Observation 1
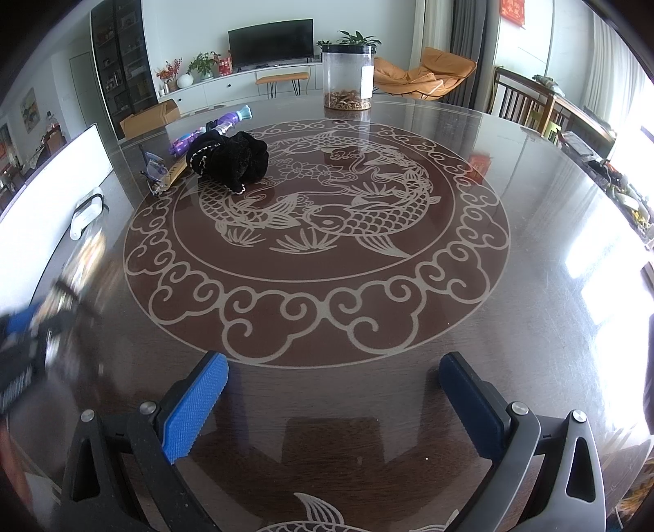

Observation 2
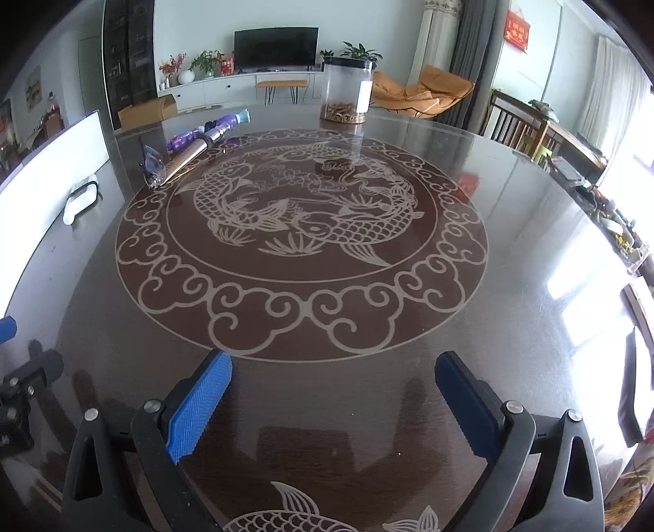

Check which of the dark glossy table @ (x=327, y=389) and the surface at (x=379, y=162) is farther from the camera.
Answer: surface at (x=379, y=162)
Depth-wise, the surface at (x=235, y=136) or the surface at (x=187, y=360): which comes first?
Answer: surface at (x=187, y=360)
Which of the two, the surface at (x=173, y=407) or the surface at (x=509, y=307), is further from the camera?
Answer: surface at (x=509, y=307)
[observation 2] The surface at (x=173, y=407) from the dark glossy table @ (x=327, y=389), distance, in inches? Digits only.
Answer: 3
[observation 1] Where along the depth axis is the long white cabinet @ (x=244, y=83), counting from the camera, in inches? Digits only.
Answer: 78
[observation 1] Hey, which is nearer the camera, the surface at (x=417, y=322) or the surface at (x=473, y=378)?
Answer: surface at (x=473, y=378)
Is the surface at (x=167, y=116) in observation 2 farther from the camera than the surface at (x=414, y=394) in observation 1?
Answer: Yes.
